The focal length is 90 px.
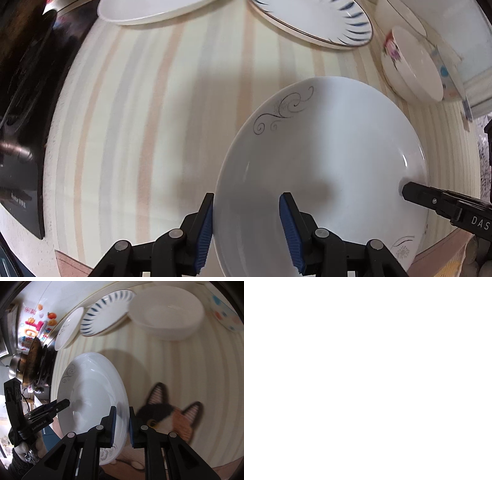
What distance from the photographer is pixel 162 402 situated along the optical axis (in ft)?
0.409

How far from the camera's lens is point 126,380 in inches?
6.20

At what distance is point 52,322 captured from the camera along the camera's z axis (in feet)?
1.103

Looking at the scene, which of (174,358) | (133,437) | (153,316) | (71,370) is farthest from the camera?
(71,370)

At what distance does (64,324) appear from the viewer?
323 mm

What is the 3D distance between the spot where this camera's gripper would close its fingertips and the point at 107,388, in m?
0.040

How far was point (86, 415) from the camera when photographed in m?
0.167

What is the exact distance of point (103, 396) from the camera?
0.147 m

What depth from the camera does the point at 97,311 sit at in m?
0.229

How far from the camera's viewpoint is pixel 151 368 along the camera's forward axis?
13.8 centimetres

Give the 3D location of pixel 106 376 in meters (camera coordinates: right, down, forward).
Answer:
(-0.022, -0.013, 0.141)

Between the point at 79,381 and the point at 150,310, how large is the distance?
0.694 feet

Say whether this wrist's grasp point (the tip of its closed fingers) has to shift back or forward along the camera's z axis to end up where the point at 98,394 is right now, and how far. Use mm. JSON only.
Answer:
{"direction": "forward", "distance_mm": 24}

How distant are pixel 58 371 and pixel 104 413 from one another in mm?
290

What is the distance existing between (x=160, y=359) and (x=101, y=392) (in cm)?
10.8

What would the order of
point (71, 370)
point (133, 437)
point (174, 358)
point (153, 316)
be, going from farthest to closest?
1. point (71, 370)
2. point (153, 316)
3. point (174, 358)
4. point (133, 437)

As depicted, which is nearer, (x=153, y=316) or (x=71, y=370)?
(x=153, y=316)

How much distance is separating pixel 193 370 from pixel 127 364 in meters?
0.109

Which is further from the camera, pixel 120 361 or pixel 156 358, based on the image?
pixel 120 361

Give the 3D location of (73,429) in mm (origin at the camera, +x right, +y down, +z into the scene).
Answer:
(-107, 101, 178)

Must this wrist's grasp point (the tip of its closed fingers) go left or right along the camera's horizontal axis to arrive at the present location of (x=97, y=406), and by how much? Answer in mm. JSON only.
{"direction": "left", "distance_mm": 42}

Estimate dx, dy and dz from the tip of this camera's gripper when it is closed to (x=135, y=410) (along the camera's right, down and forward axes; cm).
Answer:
(2.2, 0.3, 1.4)

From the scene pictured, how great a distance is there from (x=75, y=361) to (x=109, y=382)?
94 millimetres

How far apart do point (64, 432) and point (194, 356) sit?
29.4 centimetres

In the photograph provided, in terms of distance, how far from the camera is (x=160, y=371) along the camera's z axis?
13.0 cm

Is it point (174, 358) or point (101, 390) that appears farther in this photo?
point (101, 390)

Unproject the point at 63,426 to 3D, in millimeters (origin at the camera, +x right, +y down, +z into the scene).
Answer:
(-135, 97, 173)
